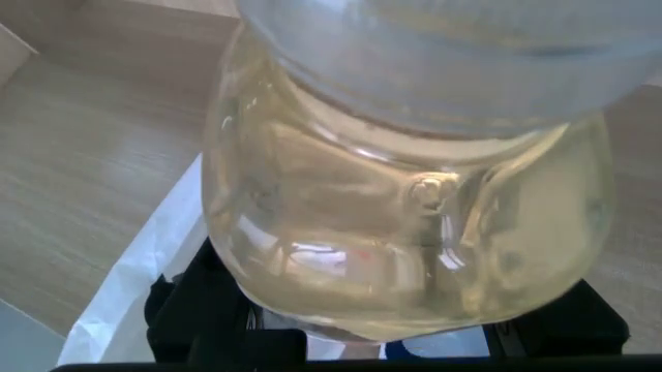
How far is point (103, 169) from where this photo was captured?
461 millimetres

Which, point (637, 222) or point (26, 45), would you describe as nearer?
point (637, 222)

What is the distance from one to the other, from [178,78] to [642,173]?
60.6 cm

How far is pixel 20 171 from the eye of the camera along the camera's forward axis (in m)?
0.48

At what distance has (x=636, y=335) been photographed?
11.40 inches

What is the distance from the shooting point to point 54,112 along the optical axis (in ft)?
1.74

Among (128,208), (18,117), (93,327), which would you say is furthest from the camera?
(18,117)

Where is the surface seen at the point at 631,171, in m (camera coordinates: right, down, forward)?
(0.320, -0.013, 0.356)

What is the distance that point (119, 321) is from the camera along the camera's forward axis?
0.23m

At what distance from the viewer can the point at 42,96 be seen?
0.55 meters

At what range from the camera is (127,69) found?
0.55 meters

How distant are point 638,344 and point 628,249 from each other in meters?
0.09

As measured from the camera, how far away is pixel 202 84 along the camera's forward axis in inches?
19.98

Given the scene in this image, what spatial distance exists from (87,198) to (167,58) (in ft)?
0.83

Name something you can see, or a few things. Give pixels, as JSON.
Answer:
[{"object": "bottle", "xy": [414, 217]}]

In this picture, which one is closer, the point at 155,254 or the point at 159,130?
the point at 155,254

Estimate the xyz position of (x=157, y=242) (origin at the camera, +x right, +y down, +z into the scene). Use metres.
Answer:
(-0.124, 0.042, 0.245)

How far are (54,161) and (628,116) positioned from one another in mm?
743
